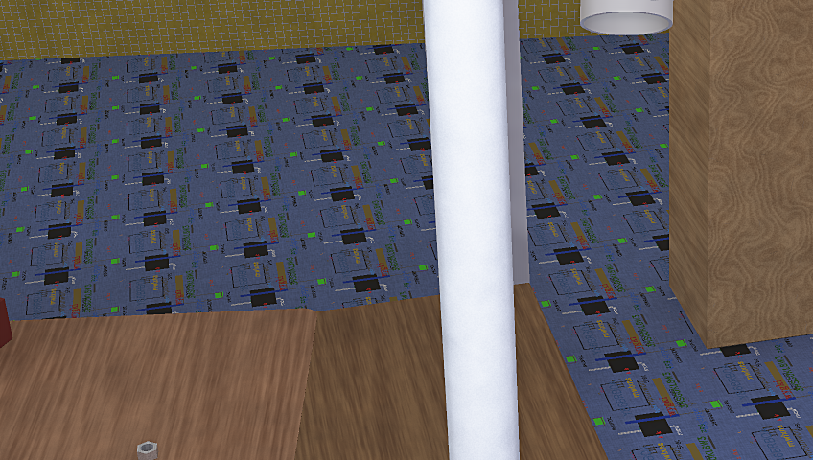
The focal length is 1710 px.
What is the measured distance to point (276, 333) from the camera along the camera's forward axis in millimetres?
1580

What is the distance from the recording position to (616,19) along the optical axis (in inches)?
54.85

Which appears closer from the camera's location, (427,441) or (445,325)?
(445,325)

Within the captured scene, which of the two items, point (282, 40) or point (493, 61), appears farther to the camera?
point (282, 40)

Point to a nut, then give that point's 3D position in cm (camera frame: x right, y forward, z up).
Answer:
[148, 450], at (-21.4, 142.3, -18.3)

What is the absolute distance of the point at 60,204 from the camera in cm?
356.3

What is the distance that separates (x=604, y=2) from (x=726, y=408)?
4.978 ft

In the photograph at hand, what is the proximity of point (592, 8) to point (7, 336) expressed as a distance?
639 mm

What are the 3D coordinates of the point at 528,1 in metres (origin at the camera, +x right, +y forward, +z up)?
(0.296, 4.157, 0.554)

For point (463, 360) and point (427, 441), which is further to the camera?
point (427, 441)

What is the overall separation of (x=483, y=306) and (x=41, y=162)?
2982 millimetres

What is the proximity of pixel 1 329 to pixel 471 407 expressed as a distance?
0.774m

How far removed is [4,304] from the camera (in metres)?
1.584

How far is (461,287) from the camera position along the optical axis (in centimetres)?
89.8

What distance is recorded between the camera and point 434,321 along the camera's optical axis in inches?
62.18

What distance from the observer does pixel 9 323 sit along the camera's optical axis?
5.232 ft

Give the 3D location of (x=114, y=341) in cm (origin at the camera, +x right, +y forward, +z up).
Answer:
(-27.0, 158.7, -10.3)

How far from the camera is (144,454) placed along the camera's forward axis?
1.408 m
